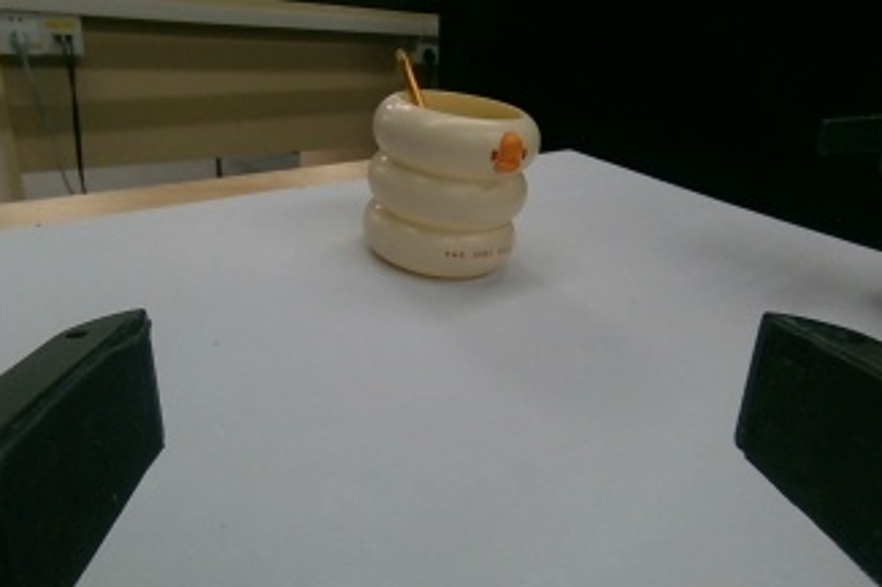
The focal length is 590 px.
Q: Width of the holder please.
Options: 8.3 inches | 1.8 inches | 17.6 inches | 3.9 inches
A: 3.9 inches
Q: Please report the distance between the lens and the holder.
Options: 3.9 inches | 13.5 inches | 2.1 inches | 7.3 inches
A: 13.5 inches
